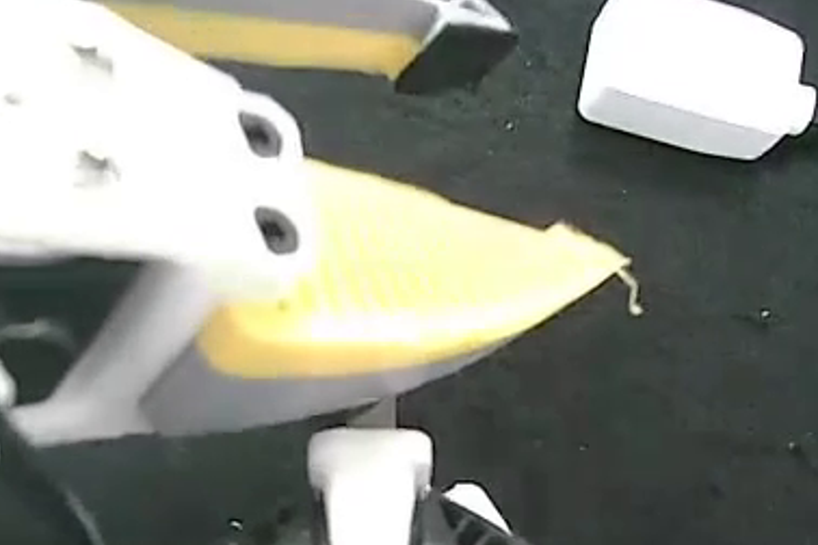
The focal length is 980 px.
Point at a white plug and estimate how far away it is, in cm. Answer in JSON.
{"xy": [689, 72], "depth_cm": 22.9}
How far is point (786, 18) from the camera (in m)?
0.261
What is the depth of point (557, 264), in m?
0.123
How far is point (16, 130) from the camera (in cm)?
7.5
